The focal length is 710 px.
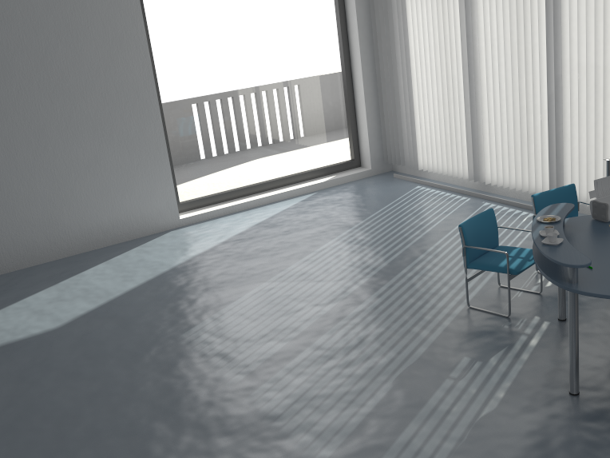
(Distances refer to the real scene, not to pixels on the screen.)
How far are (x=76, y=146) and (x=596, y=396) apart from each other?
6.25m

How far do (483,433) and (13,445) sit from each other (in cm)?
302

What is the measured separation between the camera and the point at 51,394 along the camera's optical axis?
5.28 meters

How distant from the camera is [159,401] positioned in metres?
4.98

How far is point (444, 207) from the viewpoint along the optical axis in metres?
8.51

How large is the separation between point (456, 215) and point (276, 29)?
3.60m

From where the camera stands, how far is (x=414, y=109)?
949 centimetres

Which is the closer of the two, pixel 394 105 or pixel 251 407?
pixel 251 407

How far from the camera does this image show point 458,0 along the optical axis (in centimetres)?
824

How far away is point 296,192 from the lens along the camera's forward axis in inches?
388

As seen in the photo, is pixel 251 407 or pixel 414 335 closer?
pixel 251 407

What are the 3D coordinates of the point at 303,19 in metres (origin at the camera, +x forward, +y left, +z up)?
(9.73, 0.02, 2.88)

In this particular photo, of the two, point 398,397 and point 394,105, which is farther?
point 394,105

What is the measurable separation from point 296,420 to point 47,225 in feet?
16.2

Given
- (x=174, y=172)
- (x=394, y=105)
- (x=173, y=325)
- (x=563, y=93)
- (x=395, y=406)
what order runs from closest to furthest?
(x=395, y=406) < (x=173, y=325) < (x=563, y=93) < (x=174, y=172) < (x=394, y=105)

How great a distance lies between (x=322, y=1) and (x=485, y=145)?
125 inches

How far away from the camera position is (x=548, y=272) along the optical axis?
4.37 metres

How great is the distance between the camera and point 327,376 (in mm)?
5024

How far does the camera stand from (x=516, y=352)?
197 inches

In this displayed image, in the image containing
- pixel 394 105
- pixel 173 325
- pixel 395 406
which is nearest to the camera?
pixel 395 406

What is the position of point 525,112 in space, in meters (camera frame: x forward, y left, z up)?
(7.89, -2.47, 1.31)

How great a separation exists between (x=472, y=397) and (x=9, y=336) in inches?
164

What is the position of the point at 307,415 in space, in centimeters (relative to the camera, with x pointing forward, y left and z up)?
(458, -2, -120)
